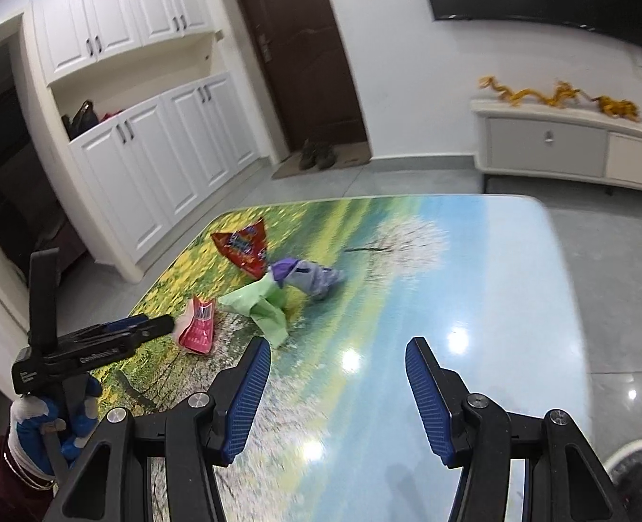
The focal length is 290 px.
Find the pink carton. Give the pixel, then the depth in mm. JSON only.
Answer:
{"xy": [198, 329], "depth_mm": 294}

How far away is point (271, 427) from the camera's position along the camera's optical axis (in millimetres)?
205

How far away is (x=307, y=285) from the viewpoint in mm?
278

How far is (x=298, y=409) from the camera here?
212 mm

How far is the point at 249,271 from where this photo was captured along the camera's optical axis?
35.1cm

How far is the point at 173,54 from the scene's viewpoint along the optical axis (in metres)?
1.712

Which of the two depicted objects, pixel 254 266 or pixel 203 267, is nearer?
pixel 254 266

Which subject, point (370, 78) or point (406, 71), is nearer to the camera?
point (406, 71)

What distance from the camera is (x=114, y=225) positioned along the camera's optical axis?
54.22 inches

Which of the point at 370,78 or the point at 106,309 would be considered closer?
the point at 370,78

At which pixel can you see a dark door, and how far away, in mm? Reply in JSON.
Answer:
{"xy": [302, 53], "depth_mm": 1882}

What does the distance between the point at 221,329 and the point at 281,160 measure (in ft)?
7.776

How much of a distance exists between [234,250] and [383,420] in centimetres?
25.5

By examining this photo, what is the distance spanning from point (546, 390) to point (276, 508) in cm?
21.3

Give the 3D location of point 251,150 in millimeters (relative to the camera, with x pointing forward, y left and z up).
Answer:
(2353, 601, 948)

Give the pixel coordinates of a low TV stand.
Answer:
(591, 148)

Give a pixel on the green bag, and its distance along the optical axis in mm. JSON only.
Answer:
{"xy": [260, 304], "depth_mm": 277}

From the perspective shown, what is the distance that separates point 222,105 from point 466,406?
2.444 metres

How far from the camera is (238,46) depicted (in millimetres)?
1822

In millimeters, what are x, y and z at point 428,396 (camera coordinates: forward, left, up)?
(86, -35, -45)

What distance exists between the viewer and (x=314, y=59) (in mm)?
1878
